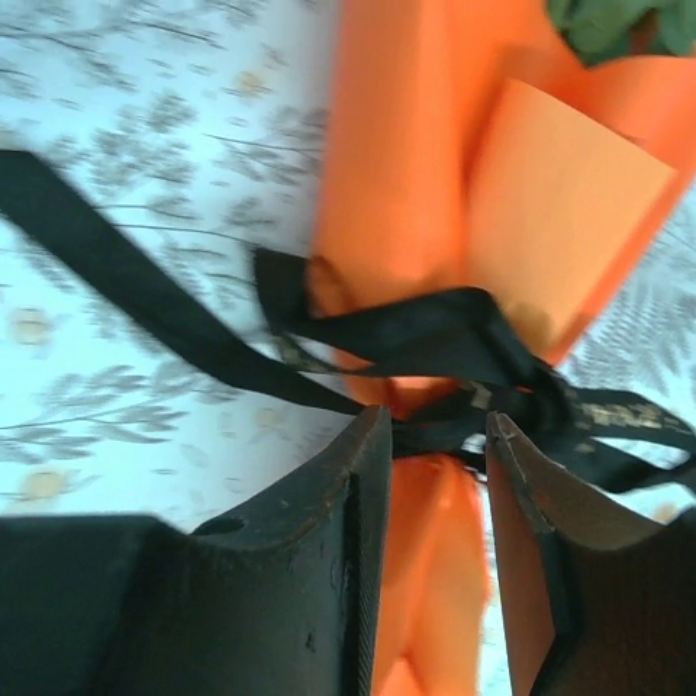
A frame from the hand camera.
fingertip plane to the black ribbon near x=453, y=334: 0.061 meters
